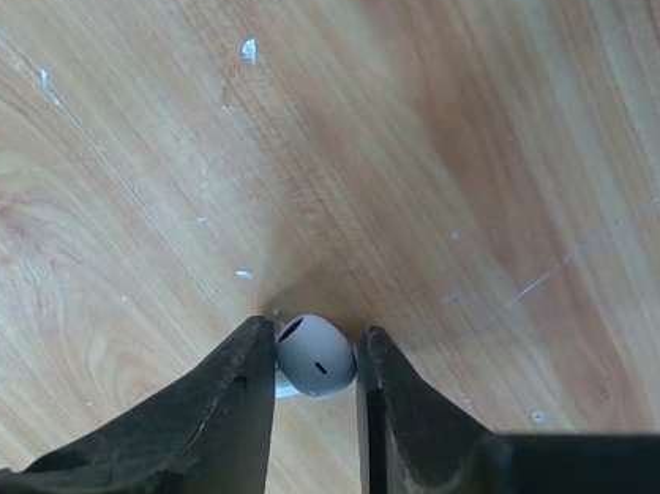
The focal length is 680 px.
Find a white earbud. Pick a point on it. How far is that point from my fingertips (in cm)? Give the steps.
Where the fingertips would meet: at (313, 332), depth ≈ 14.9 cm
White earbud: at (316, 363), depth ≈ 14.8 cm
Ahead = object depth - fingertip depth = 14.8 - 14.9 = -0.1 cm
Right of the fingertips ≈ 0.1 cm
Down from the fingertips ≈ 0.7 cm
Distance = √(ahead² + right² + down²) = √((-0.1)² + 0.1² + 0.7²) = 0.7 cm
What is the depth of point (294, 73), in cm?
12.1
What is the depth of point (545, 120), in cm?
12.1
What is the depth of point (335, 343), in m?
0.147
